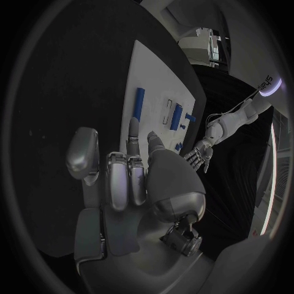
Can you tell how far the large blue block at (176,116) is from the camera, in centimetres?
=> around 22.1 centimetres
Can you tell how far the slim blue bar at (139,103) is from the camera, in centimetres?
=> around 13.6 centimetres
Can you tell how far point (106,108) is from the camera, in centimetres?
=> around 11.9 centimetres
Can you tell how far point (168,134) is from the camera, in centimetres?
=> around 27.2 centimetres
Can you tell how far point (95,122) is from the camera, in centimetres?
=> around 11.5 centimetres
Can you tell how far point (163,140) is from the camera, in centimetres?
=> around 26.7 centimetres
